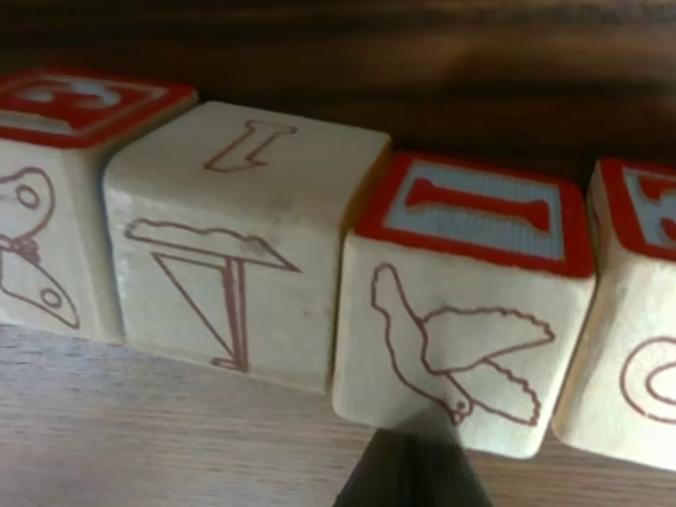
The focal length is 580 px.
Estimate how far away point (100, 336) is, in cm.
8.2
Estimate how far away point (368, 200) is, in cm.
7.5
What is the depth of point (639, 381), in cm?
6.9
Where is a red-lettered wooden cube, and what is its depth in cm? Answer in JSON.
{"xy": [2, 145], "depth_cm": 6.9}
